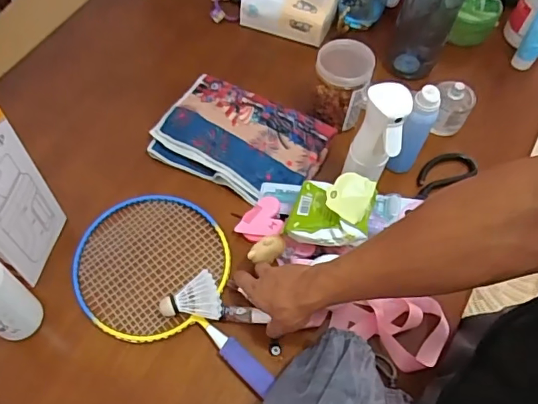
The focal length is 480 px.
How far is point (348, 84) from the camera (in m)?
0.722
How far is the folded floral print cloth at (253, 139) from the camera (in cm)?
78.3
